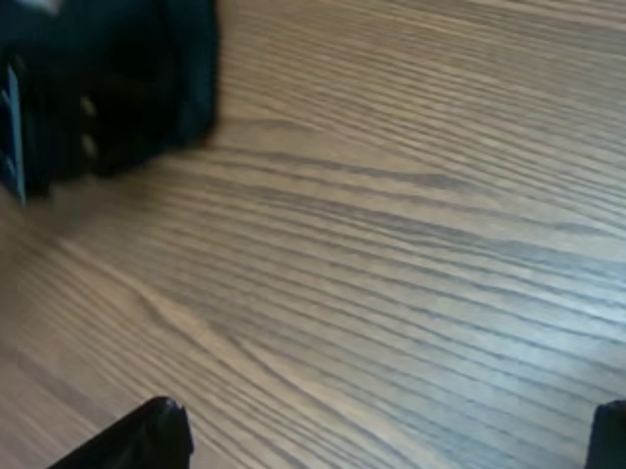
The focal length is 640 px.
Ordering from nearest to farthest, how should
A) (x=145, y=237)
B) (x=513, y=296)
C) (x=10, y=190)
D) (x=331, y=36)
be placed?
(x=513, y=296) → (x=10, y=190) → (x=331, y=36) → (x=145, y=237)

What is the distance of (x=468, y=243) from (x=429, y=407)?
79 millimetres

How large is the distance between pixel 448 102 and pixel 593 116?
73 mm

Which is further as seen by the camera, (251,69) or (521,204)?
(251,69)

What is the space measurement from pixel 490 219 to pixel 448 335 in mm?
58

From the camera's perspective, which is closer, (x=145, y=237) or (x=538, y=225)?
(x=538, y=225)

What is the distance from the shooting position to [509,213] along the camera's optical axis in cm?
29.5

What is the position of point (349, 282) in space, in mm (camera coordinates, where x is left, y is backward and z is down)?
(-20, -326, 24)

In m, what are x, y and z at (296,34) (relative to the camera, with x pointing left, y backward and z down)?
(0.009, -0.372, -0.118)

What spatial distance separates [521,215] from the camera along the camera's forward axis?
0.293 metres

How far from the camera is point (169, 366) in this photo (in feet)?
1.198

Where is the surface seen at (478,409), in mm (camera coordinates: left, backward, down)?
(-76, -286, 79)

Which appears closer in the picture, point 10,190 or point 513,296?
point 513,296

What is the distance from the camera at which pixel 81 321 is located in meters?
0.400

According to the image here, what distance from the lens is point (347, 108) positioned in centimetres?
34.7

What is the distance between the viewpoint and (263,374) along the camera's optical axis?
33.8 cm

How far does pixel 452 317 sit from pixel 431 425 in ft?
0.165

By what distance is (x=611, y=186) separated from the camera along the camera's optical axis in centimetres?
27.6

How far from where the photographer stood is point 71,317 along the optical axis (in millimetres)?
404

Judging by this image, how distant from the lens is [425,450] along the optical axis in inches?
11.53

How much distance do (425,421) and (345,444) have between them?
0.138 feet

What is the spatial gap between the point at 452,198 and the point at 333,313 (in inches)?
3.31

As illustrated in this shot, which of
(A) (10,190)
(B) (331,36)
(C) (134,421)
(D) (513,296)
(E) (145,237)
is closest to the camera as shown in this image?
(C) (134,421)
